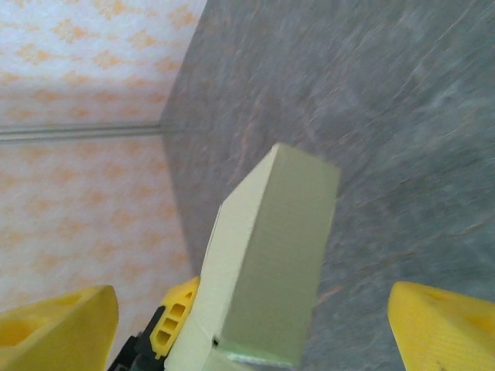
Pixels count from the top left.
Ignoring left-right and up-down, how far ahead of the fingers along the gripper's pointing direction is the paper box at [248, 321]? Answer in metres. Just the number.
0.02
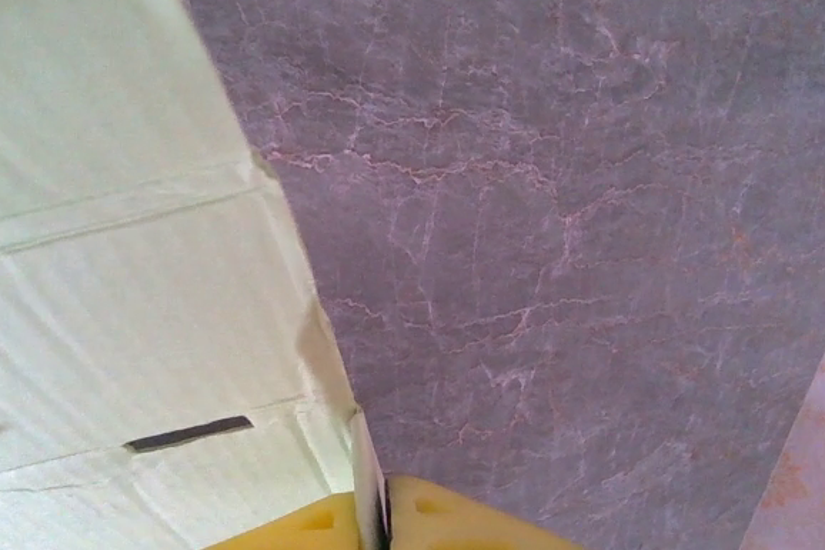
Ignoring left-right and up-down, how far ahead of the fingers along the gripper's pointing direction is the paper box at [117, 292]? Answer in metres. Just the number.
0.05
